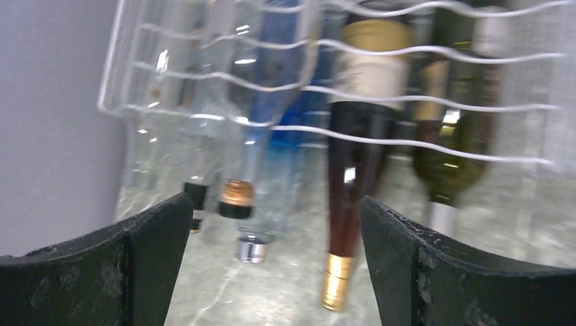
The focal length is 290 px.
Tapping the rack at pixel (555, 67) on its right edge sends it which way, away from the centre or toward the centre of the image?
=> Toward the centre.
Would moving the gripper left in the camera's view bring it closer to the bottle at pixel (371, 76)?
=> No.
